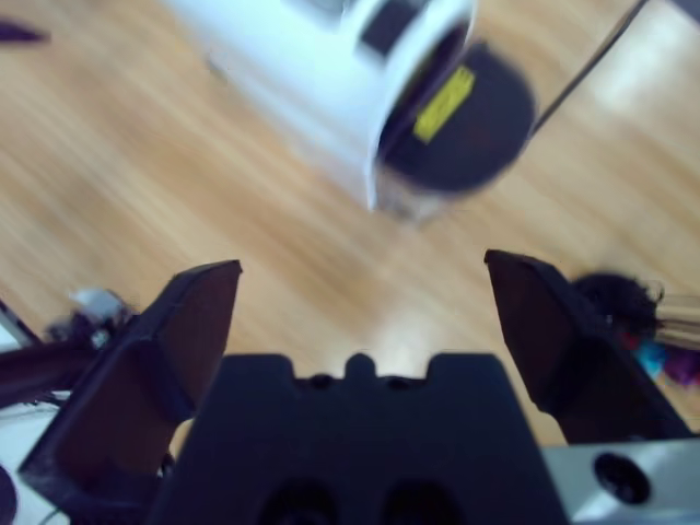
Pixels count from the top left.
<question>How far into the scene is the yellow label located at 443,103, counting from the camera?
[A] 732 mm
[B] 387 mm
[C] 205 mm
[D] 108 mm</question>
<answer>C</answer>
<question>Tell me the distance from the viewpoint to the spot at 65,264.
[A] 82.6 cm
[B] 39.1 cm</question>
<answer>B</answer>
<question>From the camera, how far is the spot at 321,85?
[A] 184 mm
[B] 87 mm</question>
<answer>A</answer>
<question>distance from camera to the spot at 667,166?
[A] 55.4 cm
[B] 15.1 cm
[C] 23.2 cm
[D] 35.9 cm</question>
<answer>D</answer>
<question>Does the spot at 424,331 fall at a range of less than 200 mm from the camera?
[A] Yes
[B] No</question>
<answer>B</answer>
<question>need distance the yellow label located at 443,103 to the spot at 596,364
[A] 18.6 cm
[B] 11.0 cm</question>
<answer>A</answer>
